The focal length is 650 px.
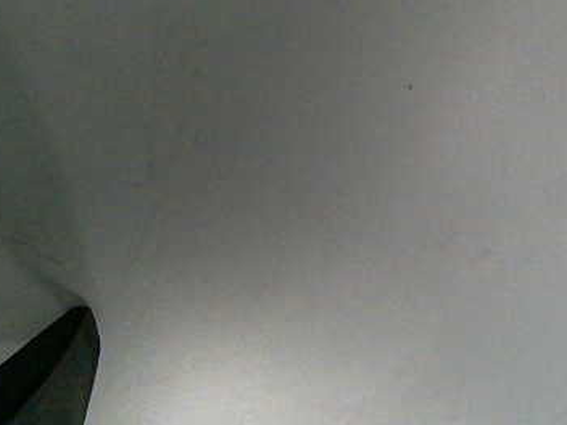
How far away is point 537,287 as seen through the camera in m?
0.18

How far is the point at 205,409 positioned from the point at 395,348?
50 millimetres

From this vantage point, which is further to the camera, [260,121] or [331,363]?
[331,363]

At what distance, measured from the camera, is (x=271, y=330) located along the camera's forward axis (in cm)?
12.5

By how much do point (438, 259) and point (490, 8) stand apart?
5.8cm

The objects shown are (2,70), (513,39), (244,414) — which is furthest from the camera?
(244,414)

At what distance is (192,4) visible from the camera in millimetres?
78

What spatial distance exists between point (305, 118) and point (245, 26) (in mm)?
20

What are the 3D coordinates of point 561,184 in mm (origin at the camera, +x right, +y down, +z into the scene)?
(67, -7, 154)

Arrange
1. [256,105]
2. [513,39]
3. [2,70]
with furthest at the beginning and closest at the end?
[513,39] > [256,105] > [2,70]

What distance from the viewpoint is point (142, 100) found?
0.271 ft

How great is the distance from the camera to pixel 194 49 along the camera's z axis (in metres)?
0.08

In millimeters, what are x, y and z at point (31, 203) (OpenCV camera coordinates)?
(-33, -1, 83)

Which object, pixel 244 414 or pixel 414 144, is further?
pixel 244 414

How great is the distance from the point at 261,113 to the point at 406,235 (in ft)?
0.16

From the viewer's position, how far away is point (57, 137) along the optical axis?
0.08m

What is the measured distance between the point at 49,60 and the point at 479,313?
0.13 meters

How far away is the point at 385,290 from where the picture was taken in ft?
0.45

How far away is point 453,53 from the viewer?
107mm

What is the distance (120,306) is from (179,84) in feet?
0.12

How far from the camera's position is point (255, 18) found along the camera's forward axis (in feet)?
0.27

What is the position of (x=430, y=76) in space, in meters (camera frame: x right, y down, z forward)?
(0.025, -0.023, 0.107)

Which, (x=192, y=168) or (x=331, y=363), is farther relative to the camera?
(x=331, y=363)
